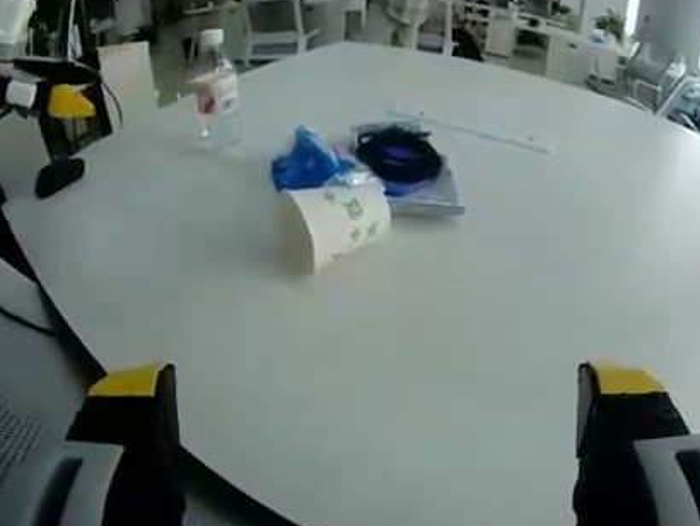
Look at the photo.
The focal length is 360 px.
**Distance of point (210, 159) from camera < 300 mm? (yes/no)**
No

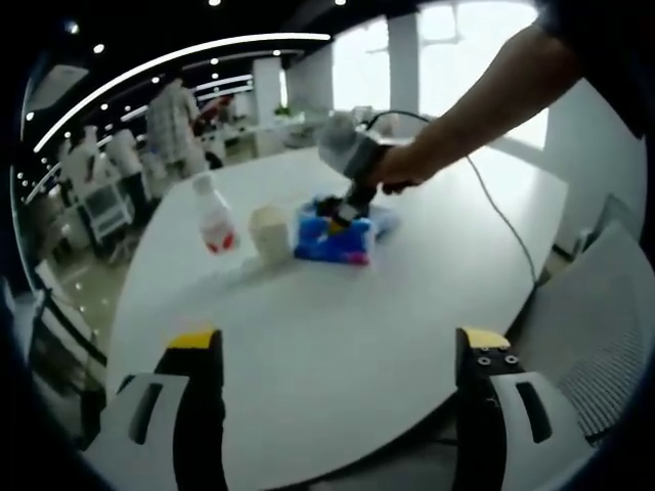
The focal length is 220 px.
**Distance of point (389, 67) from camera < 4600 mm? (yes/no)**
Yes

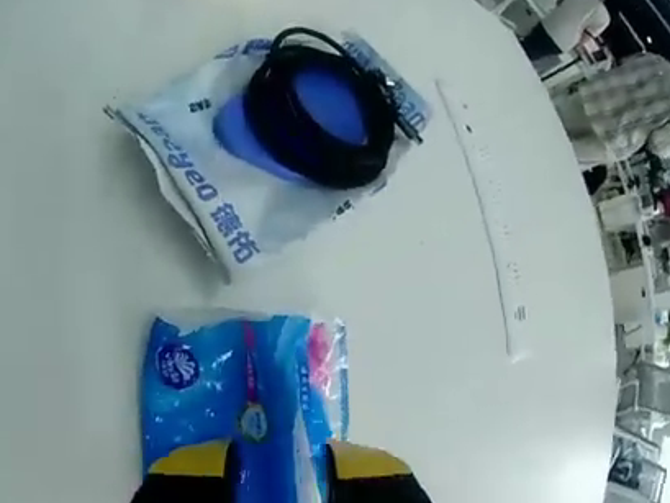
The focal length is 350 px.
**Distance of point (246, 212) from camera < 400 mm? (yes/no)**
Yes

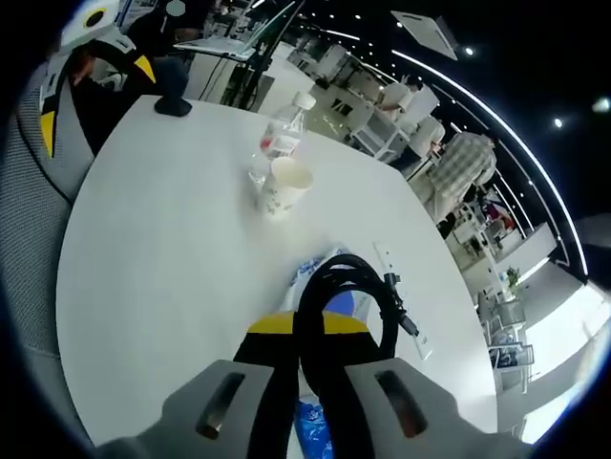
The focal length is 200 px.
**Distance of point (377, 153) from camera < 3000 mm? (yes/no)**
Yes

